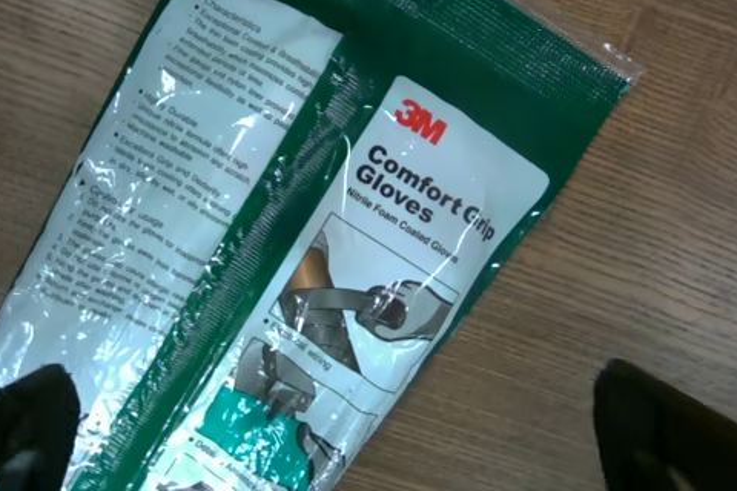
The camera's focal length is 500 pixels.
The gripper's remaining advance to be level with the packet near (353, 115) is 0.080 metres.
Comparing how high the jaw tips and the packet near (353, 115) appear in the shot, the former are lower.
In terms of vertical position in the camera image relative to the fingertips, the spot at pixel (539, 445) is further down.
